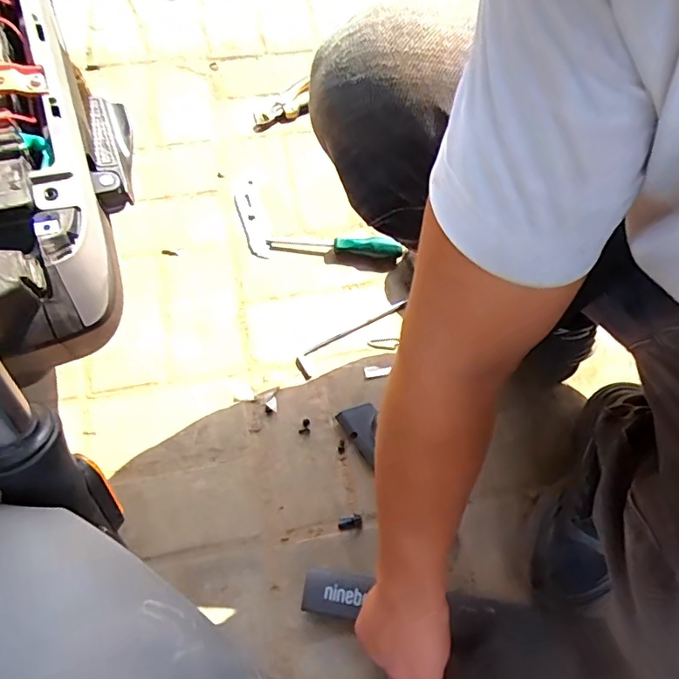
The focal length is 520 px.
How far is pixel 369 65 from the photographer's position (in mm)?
305

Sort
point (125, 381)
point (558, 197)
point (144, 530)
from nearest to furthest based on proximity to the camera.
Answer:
point (558, 197), point (144, 530), point (125, 381)

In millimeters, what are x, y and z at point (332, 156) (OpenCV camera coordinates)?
(-5, -129, 362)

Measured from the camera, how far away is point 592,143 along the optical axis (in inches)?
8.10

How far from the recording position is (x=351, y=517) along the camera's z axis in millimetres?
585

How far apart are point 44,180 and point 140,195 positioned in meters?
0.363

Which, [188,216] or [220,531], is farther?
[188,216]

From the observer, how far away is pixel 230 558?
55.9 centimetres

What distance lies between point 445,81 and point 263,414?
433 mm

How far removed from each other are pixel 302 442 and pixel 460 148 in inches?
17.45

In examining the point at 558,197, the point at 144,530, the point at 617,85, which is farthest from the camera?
the point at 144,530

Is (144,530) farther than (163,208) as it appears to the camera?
No

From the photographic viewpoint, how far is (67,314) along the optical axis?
399 mm

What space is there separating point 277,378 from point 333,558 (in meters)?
0.222

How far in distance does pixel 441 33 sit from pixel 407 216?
114mm

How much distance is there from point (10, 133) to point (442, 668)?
56.4 cm

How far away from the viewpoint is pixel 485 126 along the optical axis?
8.75 inches

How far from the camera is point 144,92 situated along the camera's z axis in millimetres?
900

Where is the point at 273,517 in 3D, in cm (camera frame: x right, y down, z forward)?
(-7.4, 20.1, 58.1)

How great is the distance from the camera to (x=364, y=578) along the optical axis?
1.776 ft

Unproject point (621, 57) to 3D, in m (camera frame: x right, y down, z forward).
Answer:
(0.100, -0.100, 0.183)

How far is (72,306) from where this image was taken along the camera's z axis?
0.400m

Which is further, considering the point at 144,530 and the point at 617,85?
the point at 144,530
